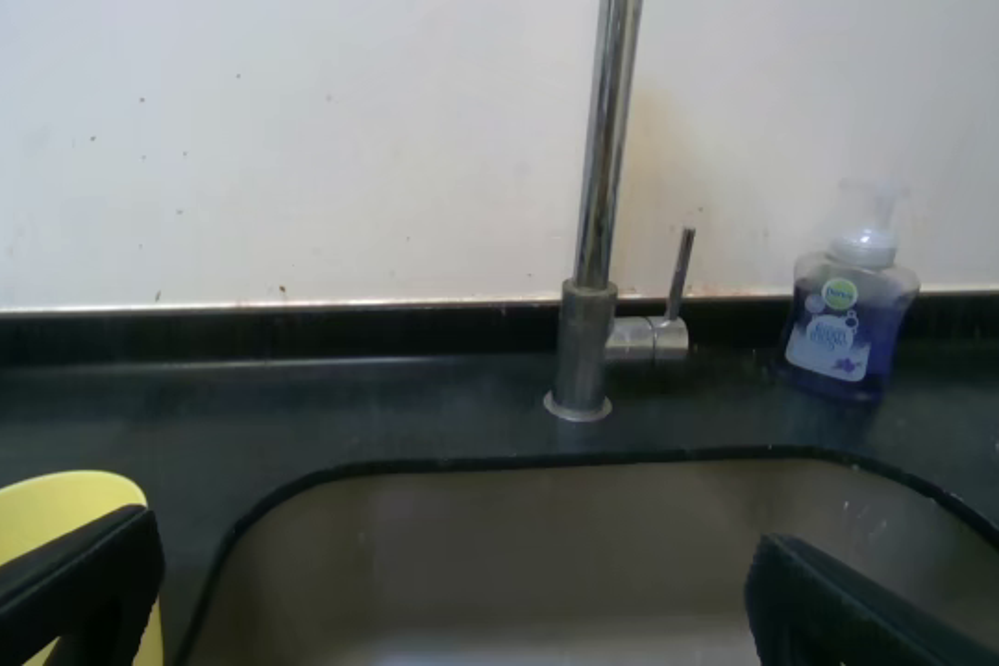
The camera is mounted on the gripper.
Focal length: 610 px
[request] Determine the axial distance between the fingertips and the faucet located at [609, 185]. (in centimetres) Round it. Use a full sentence.
[reply] For the fingertips to be even with the faucet located at [609, 185], the arm must advance 32 centimeters.
[request] In the left-right direction, how far is the faucet located at [609, 185] from the fingers? (in centimetres) Round it. Use a full sentence.
[reply] Measured left/right from the fingertips, the faucet located at [609, 185] sits 9 centimeters right.
